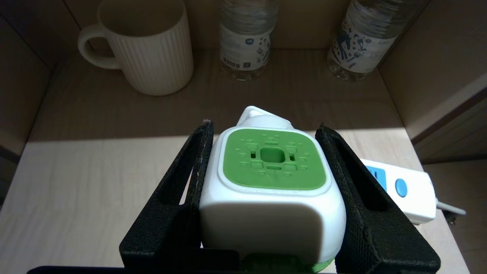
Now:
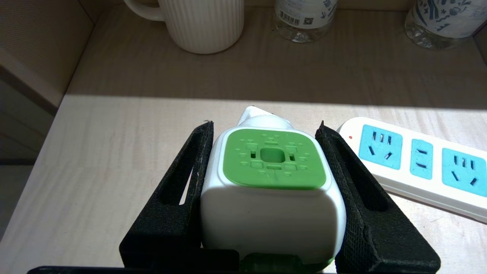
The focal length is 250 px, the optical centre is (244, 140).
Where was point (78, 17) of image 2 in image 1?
[35, 67]
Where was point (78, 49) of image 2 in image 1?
[37, 97]
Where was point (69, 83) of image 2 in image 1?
[30, 132]
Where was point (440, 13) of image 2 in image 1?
[348, 56]
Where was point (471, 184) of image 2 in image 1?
hidden
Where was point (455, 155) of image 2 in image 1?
hidden
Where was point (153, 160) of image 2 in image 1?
[119, 197]
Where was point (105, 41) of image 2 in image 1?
[64, 88]
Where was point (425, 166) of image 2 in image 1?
hidden
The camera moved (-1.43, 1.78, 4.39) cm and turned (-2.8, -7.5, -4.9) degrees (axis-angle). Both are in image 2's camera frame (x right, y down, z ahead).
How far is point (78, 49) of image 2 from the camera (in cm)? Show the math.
In image 1: (37, 97)
Lens distortion: small
With the camera's turn undone = (37, 97) rotated by (2.8, 7.5, 4.9) degrees = (90, 74)
Disparity in y = 74 − 49 = 25 px
Pixels from centre = 74 − 140 = -66 px
Depth = (focal length × move down − pixels from centre × move ahead) ÷ disparity = (250 × 1.78 − (-66) × 4.39) ÷ 25 = (445 − (-289.74)) ÷ 25 = 734.74 ÷ 25 = 29.4 cm
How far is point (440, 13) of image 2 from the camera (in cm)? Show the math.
In image 1: (348, 56)
Lens distortion: small
With the camera's turn undone = (348, 56) rotated by (2.8, 7.5, 4.9) degrees = (399, 47)
Disparity in x = 399 − 440 = -41 px
Pixels from centre = 399 − 244 = 155 px
Depth = (focal length × move right − pixels from centre × move ahead) ÷ disparity = (250 × (-1.43) − 155 × 4.39) ÷ (-41) = (-357.5 − 680.45) ÷ (-41) = -1037.95 ÷ (-41) = 25.3 cm
